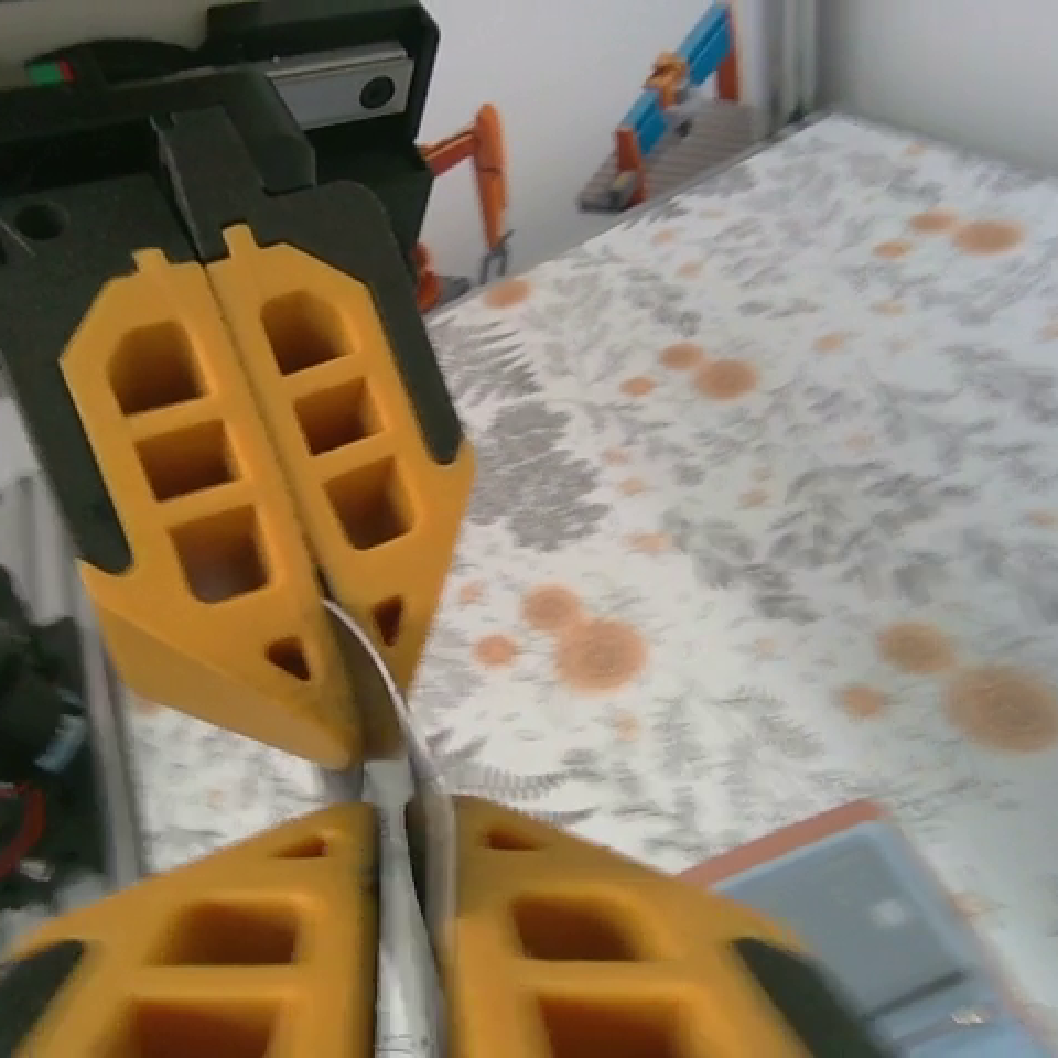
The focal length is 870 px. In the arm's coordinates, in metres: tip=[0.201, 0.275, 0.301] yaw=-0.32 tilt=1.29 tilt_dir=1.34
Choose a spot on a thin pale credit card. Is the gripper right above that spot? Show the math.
Thin pale credit card: pixel (389, 710)
Where the gripper would land: below the picture
Gap right in the picture ≈ -0.002 m
Gap up in the picture ≈ 0.017 m
Picture right, in the arm's axes = (cos(yaw), sin(yaw)) = (cos(-0.32), sin(-0.32)) = (0.949, -0.315)
Picture up, in the arm's axes = (-sin(yaw), cos(yaw)) = (0.315, 0.949)
Move = gap right · picture right + gap up · picture up = -0.002 · (0.949, -0.315) + 0.017 · (0.315, 0.949) = (0.003, 0.017) m
Goal = tip + move = (0.201, 0.275) + (0.003, 0.017) = (0.204, 0.292) m
Distance to move = √(0.003² + 0.017²) = 0.017 m
Lined up (within 0.02 m)? 0.017 < 0.02, so yes
